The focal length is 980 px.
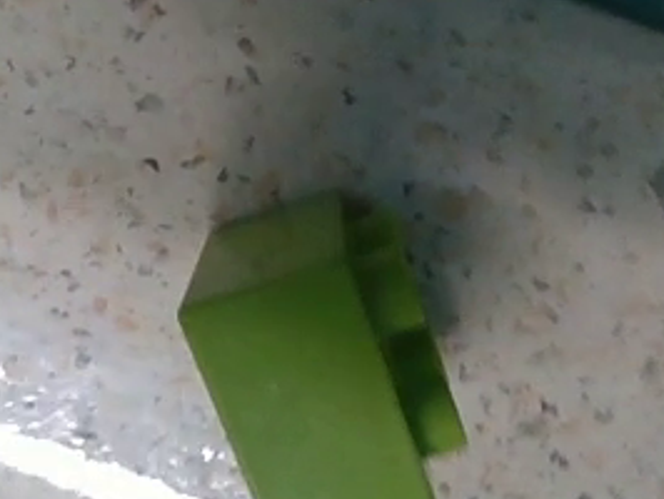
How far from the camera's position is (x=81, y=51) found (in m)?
0.126

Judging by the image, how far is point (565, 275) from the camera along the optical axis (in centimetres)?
13.5

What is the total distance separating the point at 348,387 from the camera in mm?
106

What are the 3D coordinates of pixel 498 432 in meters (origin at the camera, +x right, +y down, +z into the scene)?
(0.023, 0.026, 0.142)

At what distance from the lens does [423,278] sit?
0.445ft

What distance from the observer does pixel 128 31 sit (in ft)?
0.411

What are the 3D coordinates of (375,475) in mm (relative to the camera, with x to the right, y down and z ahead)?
(4, 25, 109)

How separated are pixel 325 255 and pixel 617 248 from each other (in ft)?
0.156

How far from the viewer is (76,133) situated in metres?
0.129

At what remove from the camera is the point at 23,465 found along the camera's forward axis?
0.472ft

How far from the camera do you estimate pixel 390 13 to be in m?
0.125

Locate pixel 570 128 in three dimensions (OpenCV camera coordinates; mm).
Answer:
(30, -16, 130)

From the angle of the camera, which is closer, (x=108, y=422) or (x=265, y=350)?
(x=265, y=350)

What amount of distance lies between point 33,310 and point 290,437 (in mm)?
49

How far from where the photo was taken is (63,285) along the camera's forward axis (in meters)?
0.135

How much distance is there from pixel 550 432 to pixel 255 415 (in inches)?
2.09

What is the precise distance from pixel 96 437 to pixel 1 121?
0.048m

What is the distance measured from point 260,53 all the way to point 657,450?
7.8 centimetres

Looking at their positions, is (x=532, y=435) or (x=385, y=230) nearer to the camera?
(x=385, y=230)

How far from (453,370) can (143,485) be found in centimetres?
4.9

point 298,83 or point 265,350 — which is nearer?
point 265,350
